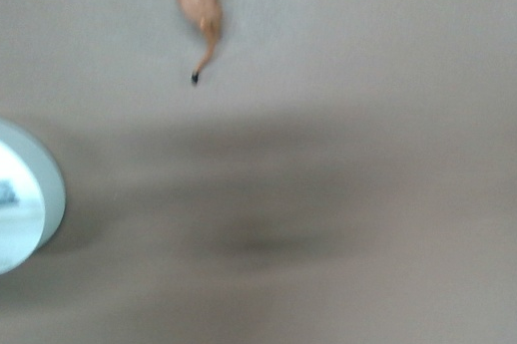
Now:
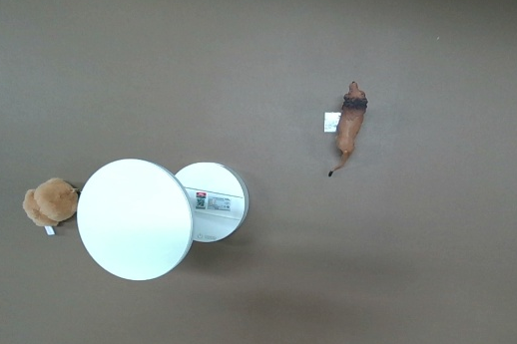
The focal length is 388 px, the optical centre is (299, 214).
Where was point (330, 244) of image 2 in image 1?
[236, 207]
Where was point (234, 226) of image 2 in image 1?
[39, 231]
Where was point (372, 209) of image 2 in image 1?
[293, 127]
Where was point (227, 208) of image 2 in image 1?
[10, 201]
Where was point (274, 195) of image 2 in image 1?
[104, 147]
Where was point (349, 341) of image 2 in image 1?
[309, 338]
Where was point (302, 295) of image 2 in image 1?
[216, 297]
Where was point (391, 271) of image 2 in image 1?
[349, 222]
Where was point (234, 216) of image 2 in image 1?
[32, 212]
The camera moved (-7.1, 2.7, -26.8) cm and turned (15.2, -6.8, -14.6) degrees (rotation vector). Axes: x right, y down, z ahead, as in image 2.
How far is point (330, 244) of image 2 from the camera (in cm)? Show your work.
Match in image 1: (236, 207)
Lens distortion: small
Corrected for the turn = (236, 207) rotated by (-15.2, 6.8, 14.6) degrees = (272, 300)
Shift in x = 272 − 330 = -58 px
Pixels from centre = 272 − 299 = -27 px
Depth = (focal length × move right − pixels from centre × move ahead) ÷ shift = (388 × (-7.1) − (-27) × (-26.8)) ÷ (-58) = (-2754.8 − 723.6) ÷ (-58) = -3478.4 ÷ (-58) = 60.0 cm
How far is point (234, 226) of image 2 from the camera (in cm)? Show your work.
Match in image 1: (39, 231)
Lens distortion: small
Corrected for the turn = (39, 231) rotated by (-15.2, 6.8, 14.6) degrees = (87, 273)
Shift in x = 87 − 234 = -147 px
Pixels from centre = 87 − 299 = -212 px
Depth = (focal length × move right − pixels from centre × move ahead) ÷ shift = (388 × (-7.1) − (-212) × (-26.8)) ÷ (-147) = (-2754.8 − 5681.6) ÷ (-147) = -8436.4 ÷ (-147) = 57.4 cm
